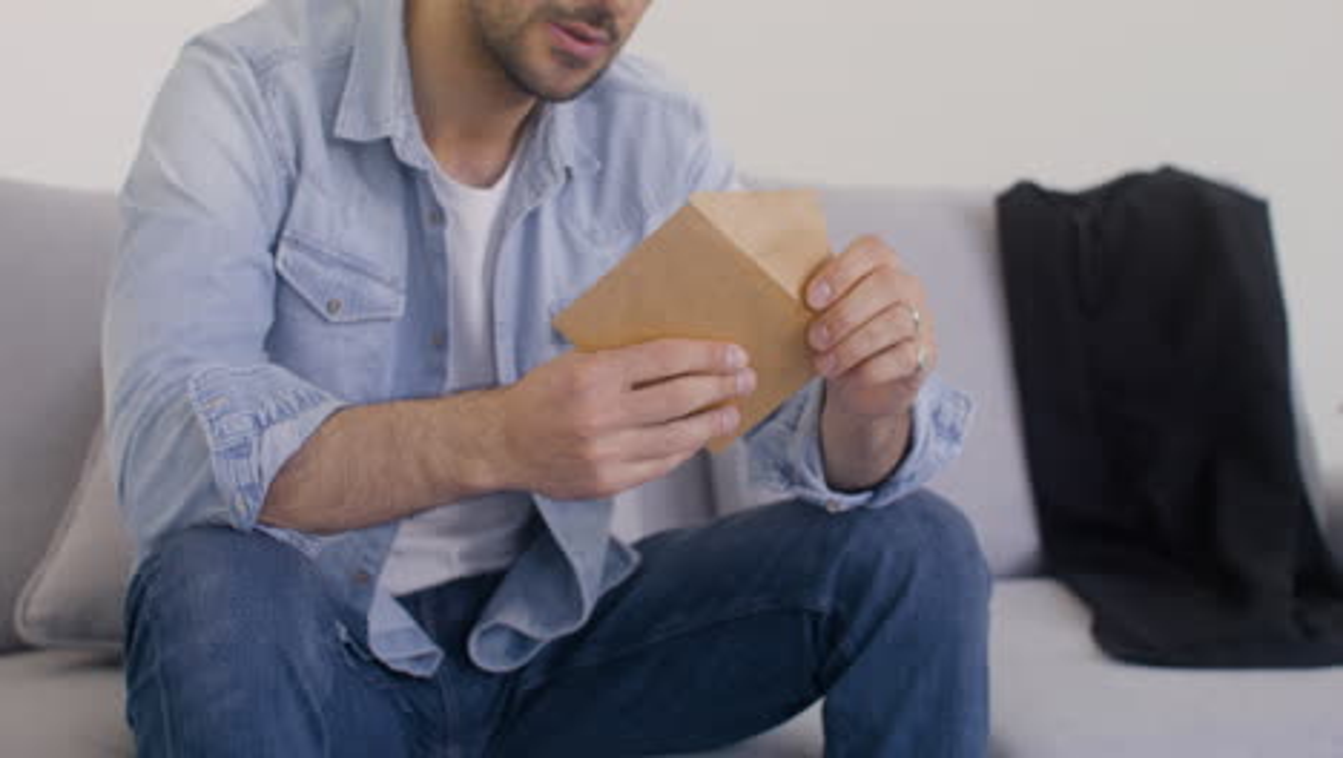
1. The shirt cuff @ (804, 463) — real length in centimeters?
15 centimeters
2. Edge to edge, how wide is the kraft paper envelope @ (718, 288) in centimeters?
17 centimeters
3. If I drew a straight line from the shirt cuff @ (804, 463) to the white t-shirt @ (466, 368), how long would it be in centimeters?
26 centimeters
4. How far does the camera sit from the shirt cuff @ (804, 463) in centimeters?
131 centimeters
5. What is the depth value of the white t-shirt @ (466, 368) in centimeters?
138 centimeters
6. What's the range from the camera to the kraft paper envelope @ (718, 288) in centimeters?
115 centimeters
